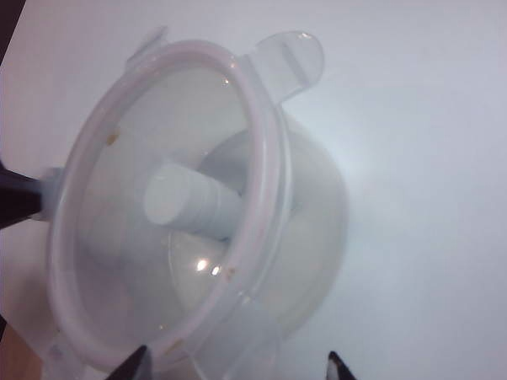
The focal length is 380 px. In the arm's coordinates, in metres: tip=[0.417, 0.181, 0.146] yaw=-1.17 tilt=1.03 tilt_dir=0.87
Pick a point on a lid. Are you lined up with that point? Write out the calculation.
Lid: pixel (267, 161)
Going straight down, the gripper lands at: (395, 344)
Offset right in the picture ≈ -0.010 m
Offset up in the picture ≈ 0.063 m
Picture right, in the arm's axes = (cos(yaw), sin(yaw)) = (cos(-1.17), sin(-1.17)) = (0.390, -0.921)
Picture up, in the arm's axes = (-sin(yaw), cos(yaw)) = (0.921, 0.390)
Move = offset right × picture right + offset up × picture up = -0.010 × (0.390, -0.921) + 0.063 × (0.921, 0.390) = (0.054, 0.034) m
Goal = tip + move = (0.417, 0.181) + (0.054, 0.034) = (0.471, 0.215) m
Distance to move = √(0.054² + 0.034²) = 0.064 m
Lined up (within 0.02 m)? 0.064 ≥ 0.02, so no
